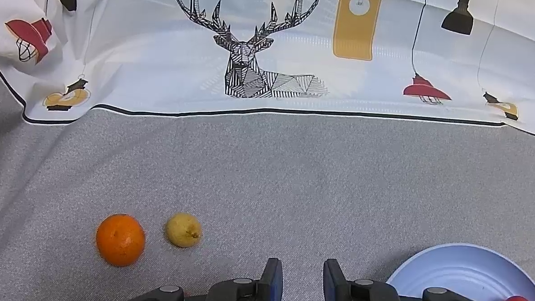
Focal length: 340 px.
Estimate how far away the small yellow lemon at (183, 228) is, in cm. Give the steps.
True span ≈ 2.6 cm
Endpoints: (183, 212), (183, 247)
Span in pixels = 247 − 212 = 35 px
Distance from the camera = focal length × true span / span in pixels = 340 × 2.6 / 35 = 25.3 cm
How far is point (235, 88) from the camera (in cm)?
38.2
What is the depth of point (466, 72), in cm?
49.8
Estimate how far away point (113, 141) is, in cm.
29.0
